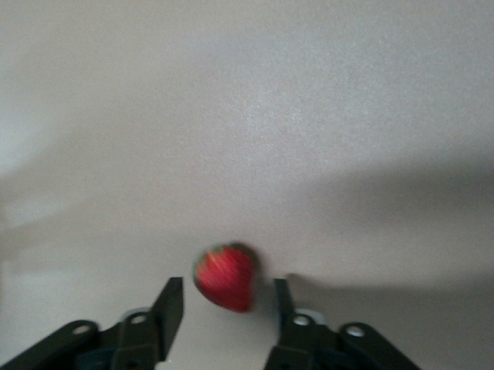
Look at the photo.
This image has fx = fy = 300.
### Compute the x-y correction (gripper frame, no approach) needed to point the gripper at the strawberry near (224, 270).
Left: 0.1 inches, up: 0.8 inches.

